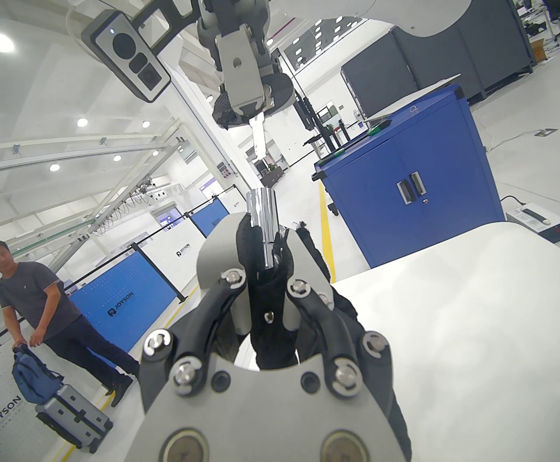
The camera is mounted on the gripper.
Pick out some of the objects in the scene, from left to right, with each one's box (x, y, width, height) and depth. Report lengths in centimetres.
blue barrier panel: [70, 252, 106, 100], 263.3 cm
white board: [142, 220, 63, 70], 368.9 cm
blue barrier panel: [191, 199, 38, 38], 478.0 cm
white board: [218, 188, 29, 26], 611.8 cm
blue metal cabinet: [316, 86, 188, 181], 87.5 cm
dark gray partition: [342, 34, 76, 83], 325.7 cm
dark gray partition: [392, 26, 91, 72], 291.4 cm

